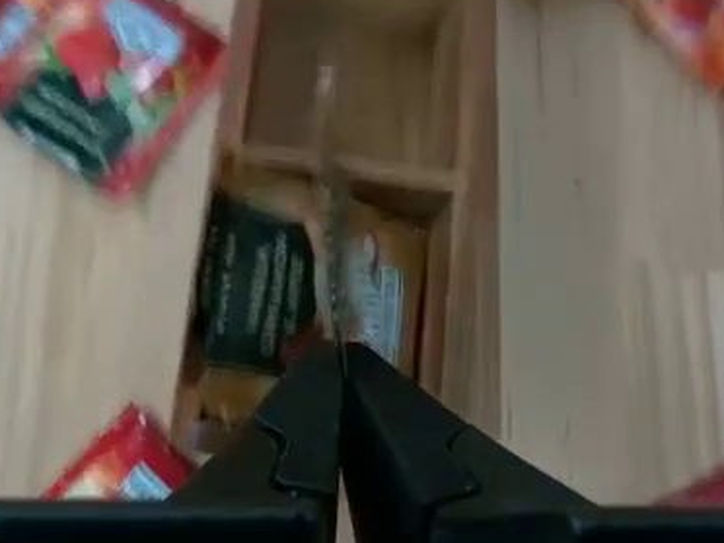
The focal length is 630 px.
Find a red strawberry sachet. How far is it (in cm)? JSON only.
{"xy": [106, 78], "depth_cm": 22.7}
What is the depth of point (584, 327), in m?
0.226
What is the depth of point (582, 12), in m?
0.254
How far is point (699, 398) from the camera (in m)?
0.222
